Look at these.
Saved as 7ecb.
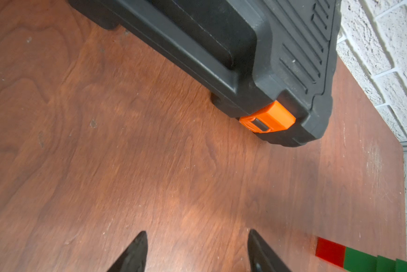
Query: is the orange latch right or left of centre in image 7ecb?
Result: Right.
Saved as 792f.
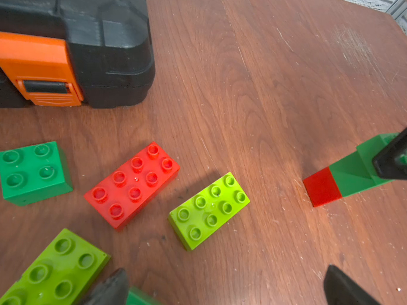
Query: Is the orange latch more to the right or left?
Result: Left.
